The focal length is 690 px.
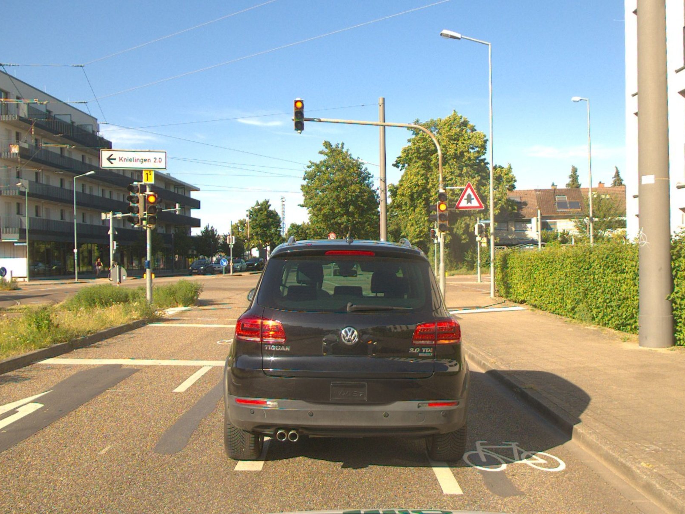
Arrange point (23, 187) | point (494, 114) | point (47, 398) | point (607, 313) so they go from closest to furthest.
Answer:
point (47, 398)
point (607, 313)
point (494, 114)
point (23, 187)

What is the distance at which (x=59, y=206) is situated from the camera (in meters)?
67.1

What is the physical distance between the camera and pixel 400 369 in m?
4.65

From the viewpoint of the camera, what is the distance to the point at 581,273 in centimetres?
1482

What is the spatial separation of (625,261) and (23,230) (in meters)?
53.9

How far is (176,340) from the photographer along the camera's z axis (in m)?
12.8

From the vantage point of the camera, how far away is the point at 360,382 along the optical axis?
474 centimetres

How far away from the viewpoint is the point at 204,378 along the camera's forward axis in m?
8.81

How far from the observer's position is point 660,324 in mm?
10594

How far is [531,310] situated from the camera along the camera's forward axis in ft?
60.4

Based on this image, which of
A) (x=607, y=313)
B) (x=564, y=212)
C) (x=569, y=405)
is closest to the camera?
(x=569, y=405)

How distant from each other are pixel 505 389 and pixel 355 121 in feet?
40.8

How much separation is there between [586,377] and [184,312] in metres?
13.3

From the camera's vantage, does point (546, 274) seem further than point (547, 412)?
Yes

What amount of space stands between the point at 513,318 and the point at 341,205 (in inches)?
2033

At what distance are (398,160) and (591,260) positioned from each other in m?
39.1

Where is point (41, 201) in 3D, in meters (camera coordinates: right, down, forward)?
(-26.32, -4.65, 61.29)

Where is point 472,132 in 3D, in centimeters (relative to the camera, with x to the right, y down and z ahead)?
(974, -884, 5132)

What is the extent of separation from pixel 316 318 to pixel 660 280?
789 centimetres

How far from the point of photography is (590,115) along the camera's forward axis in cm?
3133

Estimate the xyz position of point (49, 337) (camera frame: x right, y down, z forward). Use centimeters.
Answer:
(-469, 123, 1120)

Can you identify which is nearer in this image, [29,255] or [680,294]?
[680,294]
